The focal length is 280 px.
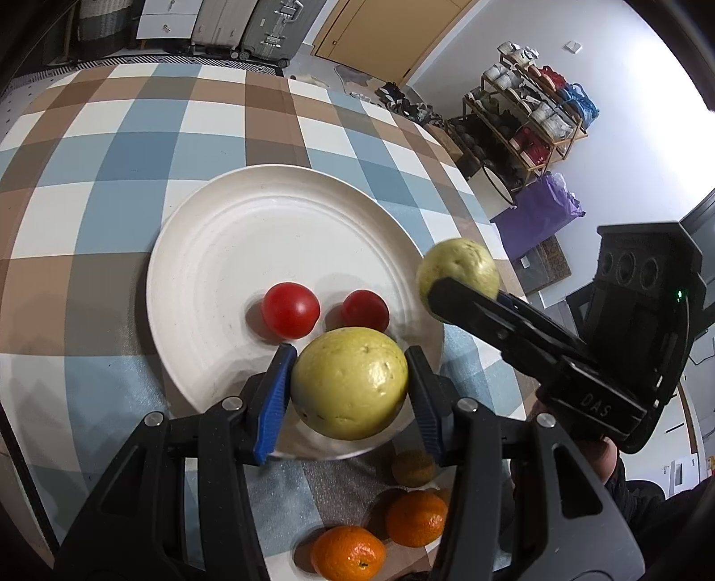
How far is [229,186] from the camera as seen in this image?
16.1 centimetres

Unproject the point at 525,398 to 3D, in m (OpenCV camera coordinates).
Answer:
(0.215, 0.146, 0.262)

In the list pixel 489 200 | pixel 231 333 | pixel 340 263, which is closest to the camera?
pixel 231 333

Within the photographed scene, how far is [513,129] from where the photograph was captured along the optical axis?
116.9 cm

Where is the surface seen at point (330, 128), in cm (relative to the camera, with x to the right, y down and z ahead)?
(-2.4, -18.5, 30.0)

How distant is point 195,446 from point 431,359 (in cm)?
15.9

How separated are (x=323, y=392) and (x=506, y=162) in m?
1.679

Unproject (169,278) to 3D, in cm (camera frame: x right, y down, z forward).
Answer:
(-9.6, -0.1, 12.3)

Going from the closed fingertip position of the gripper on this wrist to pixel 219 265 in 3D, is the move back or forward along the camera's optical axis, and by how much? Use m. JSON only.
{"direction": "forward", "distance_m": 0.023}

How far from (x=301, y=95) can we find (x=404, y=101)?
1681 mm

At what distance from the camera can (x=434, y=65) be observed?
1.753m

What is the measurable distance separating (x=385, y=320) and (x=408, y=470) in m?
0.099

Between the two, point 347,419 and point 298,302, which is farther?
point 298,302

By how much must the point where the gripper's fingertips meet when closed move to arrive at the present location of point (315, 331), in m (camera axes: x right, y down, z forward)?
(-0.022, -0.002, 0.039)

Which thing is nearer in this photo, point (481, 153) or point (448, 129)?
point (481, 153)

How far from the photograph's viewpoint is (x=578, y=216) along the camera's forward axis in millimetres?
948

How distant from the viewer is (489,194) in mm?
1099

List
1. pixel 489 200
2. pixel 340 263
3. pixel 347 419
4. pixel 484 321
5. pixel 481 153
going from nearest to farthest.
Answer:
pixel 347 419
pixel 484 321
pixel 340 263
pixel 489 200
pixel 481 153

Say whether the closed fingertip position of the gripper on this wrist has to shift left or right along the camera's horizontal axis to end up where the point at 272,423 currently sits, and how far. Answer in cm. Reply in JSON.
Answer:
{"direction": "left", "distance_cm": 2.6}

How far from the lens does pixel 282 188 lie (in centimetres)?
19.2

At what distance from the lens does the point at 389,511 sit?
12.4cm

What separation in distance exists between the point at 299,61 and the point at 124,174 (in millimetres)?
1888

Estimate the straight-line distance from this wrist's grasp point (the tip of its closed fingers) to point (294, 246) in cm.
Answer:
9.0

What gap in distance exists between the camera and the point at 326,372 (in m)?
0.090

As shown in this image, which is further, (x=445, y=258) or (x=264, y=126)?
(x=264, y=126)

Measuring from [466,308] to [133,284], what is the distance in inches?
7.08

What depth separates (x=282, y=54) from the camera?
1150mm
